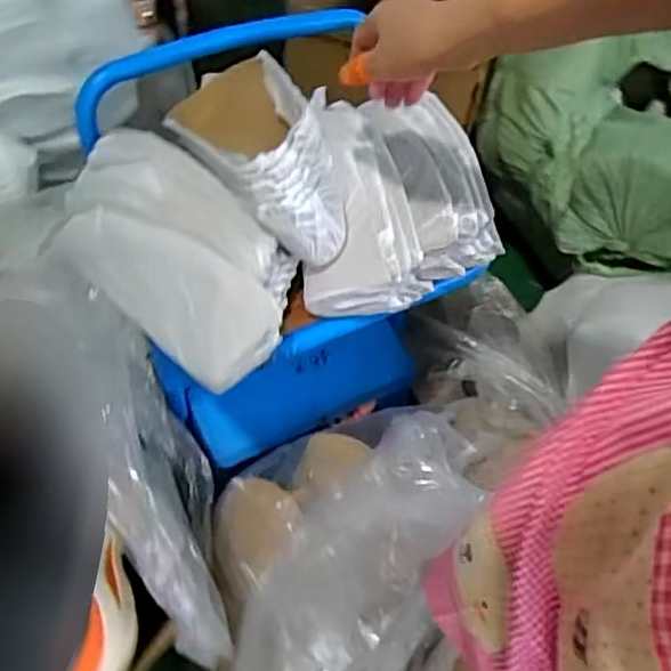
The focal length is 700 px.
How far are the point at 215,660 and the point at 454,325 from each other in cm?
58.6

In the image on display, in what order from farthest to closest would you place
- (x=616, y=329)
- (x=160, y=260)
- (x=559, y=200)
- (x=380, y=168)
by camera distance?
(x=559, y=200) → (x=616, y=329) → (x=380, y=168) → (x=160, y=260)

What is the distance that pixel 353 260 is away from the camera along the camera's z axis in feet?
2.161

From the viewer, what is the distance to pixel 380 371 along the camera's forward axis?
40.93 inches

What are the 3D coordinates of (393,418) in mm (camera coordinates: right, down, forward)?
(79, 114, 963)

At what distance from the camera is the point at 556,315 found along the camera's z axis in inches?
43.09

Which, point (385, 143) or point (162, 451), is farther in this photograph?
point (162, 451)

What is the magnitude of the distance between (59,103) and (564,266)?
87.2 centimetres

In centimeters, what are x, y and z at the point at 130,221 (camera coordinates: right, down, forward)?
(-17.9, -9.9, 61.2)

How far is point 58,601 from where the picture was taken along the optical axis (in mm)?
854

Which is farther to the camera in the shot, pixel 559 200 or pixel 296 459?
pixel 559 200

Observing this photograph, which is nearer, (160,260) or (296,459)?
(160,260)

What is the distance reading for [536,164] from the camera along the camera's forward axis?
3.919ft

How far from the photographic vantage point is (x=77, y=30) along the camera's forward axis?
3.284ft

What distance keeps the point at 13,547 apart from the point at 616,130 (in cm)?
106.2

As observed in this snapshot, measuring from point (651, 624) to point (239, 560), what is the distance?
0.527 m

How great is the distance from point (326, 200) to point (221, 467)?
47.8 centimetres

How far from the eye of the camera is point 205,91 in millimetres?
723

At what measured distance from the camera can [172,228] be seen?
0.626 m

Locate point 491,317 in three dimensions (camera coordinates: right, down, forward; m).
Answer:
(0.225, -0.026, 1.013)

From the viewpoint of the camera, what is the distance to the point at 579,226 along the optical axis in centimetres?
116.8

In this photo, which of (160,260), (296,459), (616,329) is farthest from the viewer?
(616,329)

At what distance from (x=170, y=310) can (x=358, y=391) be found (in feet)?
1.500
